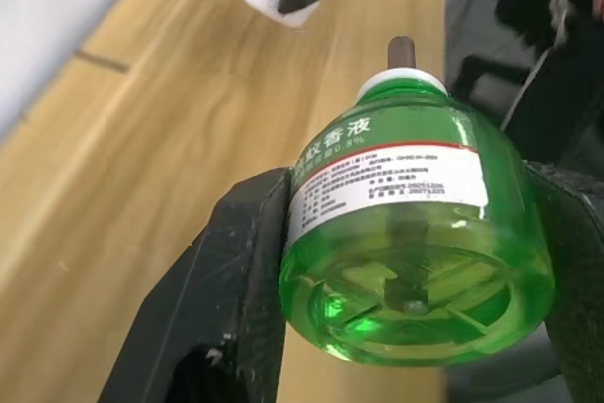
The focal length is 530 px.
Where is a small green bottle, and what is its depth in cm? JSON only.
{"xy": [415, 265], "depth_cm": 7.1}
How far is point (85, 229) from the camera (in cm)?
31.3
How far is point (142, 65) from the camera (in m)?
0.419
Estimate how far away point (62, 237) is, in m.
0.307
